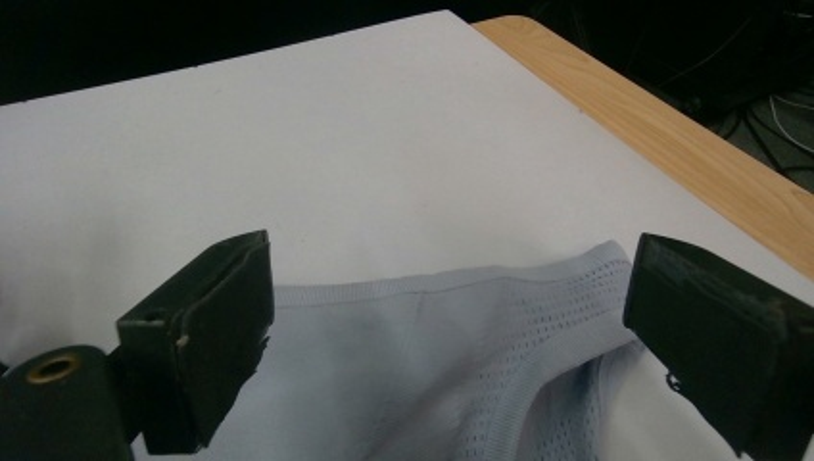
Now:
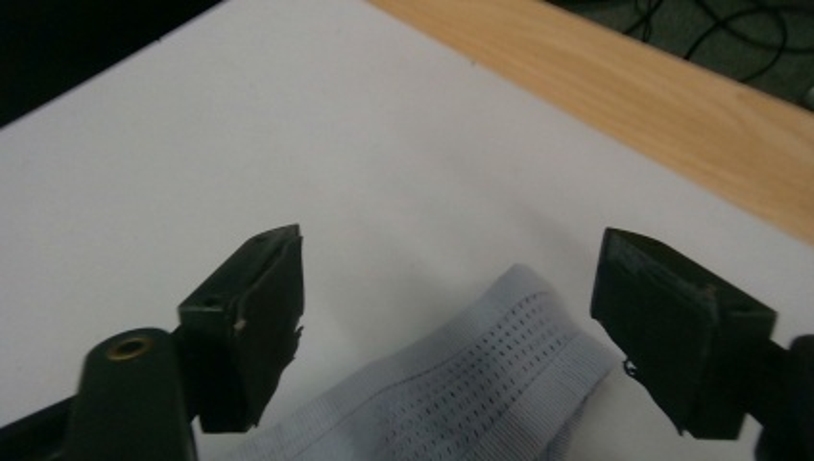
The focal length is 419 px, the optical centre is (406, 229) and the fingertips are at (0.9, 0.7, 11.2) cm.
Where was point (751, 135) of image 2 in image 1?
[798, 221]
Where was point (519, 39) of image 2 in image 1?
[616, 107]
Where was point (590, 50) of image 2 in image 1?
[673, 130]
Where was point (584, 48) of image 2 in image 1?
[669, 128]
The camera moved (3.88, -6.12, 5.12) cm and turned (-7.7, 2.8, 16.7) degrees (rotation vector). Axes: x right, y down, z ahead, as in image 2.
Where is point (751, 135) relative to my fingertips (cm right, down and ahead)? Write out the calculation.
Match in image 1: (798, 221)
Lens distortion: small
Without the rotation = (798, 221) rotated by (7.7, -2.8, -16.7) degrees = (746, 58)
Shift in y = 58 - 135 = -77 px
Pixels from centre = 58 - 229 = -171 px
Depth = (focal length · move down - pixels from centre · move ahead) / shift = (419 · (-6.12) - (-171) · 5.12) / (-77) = (-2564.28 - (-875.52)) / (-77) = -1688.76 / (-77) = 21.9 cm
Right of the camera ≈ 18.3 cm
Down from the camera ≈ -5.0 cm
From the fingertips = (right, down, depth) - fingertips = (18.3, -5.0, 21.9) - (0.9, 0.7, 11.2) = (17.4, -5.7, 10.7) cm
Between the fingers? no
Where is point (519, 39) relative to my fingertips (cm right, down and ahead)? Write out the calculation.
Match in image 1: (616, 107)
Lens distortion: small
Without the rotation = (616, 107) rotated by (7.7, -2.8, -16.7) degrees = (549, -9)
Shift in y = -9 - 39 = -48 px
Pixels from centre = -9 - 229 = -238 px
Depth = (focal length · move down - pixels from centre · move ahead) / shift = (419 · (-6.12) - (-238) · 5.12) / (-48) = (-2564.28 - (-1218.56)) / (-48) = -1345.72 / (-48) = 28.0 cm
Right of the camera ≈ 7.6 cm
Down from the camera ≈ -12.8 cm
From the fingertips = (right, down, depth) - fingertips = (7.6, -12.8, 28.0) - (0.9, 0.7, 11.2) = (6.7, -13.5, 16.8) cm
Between the fingers? no
